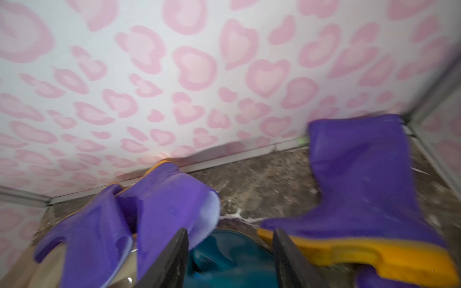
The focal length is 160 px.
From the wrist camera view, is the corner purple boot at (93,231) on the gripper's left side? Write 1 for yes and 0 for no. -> 1
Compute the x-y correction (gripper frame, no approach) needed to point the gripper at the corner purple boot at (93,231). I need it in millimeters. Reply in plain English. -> To line the gripper up with the corner purple boot at (93,231) in its own frame, it should move 305 mm left and 236 mm down.
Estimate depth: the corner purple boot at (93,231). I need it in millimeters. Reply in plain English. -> In this image, the depth of the corner purple boot at (93,231) is roughly 361 mm.
